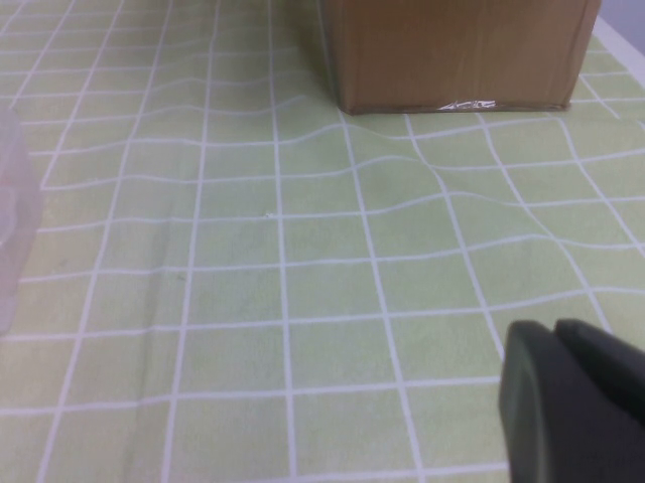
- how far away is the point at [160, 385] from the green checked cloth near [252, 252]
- Approximately 9.3 cm.
